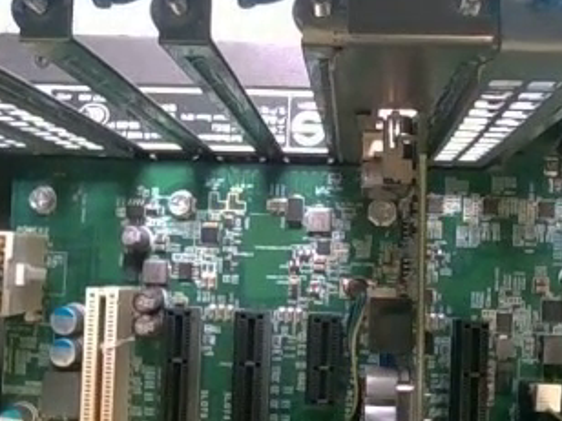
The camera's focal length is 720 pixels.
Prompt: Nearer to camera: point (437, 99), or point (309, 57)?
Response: point (309, 57)

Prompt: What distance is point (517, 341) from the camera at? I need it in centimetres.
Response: 20.0

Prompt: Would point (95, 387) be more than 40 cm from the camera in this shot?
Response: No.

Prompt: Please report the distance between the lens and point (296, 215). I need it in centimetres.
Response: 20.9

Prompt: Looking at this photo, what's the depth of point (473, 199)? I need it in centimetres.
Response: 20.5

